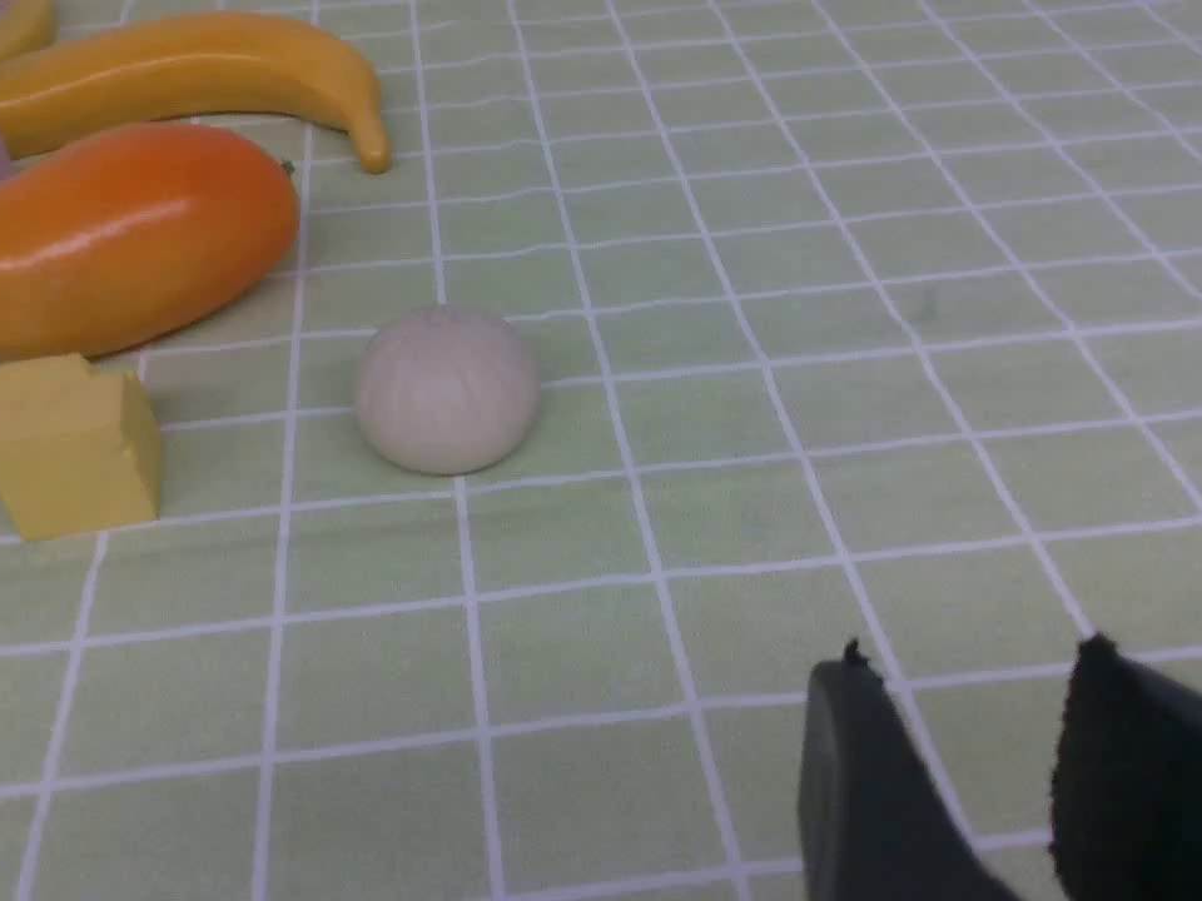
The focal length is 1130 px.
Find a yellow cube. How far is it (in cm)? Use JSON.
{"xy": [69, 433], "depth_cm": 29.0}
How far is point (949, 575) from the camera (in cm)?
28.8
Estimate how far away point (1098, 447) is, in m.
0.319
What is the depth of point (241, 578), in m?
0.298
